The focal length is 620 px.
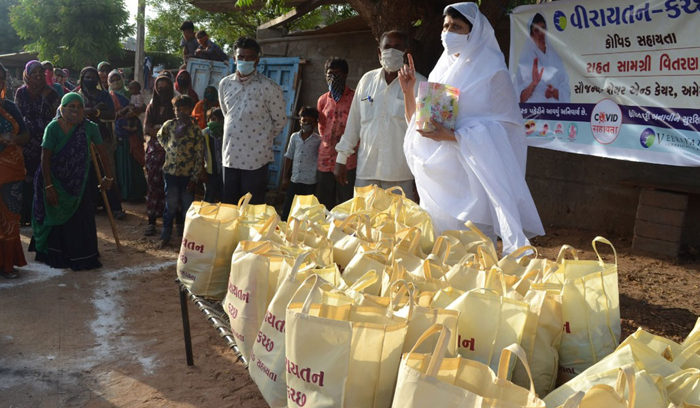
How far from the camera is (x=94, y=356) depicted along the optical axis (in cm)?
398

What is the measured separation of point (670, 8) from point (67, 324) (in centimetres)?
531

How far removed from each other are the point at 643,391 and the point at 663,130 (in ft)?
15.0

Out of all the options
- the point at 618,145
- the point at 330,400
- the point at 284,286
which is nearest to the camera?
the point at 330,400

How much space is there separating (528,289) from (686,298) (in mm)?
3855

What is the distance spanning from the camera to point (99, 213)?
27.2 feet

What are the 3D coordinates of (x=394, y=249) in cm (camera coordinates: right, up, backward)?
(18, -18, -245)

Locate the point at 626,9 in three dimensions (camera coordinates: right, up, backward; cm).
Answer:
(241, 170, -538)

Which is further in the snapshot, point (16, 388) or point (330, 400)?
point (16, 388)

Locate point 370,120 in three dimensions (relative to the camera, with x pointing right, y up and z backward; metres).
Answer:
(0.16, 0.66, -4.89)

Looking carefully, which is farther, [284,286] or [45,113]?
[45,113]

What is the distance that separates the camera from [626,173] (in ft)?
22.3

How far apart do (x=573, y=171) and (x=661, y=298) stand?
7.75ft

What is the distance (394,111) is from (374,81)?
11.7 inches

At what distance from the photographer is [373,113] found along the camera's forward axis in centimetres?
486

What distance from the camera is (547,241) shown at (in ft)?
23.0

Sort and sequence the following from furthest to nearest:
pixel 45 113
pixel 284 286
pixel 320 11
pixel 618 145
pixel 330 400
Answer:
pixel 320 11 > pixel 45 113 > pixel 618 145 > pixel 284 286 > pixel 330 400

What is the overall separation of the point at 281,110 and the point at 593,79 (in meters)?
2.97

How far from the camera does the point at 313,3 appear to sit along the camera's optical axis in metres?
9.17

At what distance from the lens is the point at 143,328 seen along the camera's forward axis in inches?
177

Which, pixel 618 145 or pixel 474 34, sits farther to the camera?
pixel 618 145

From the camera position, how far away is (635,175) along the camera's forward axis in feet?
22.1

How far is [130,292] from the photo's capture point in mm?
5312
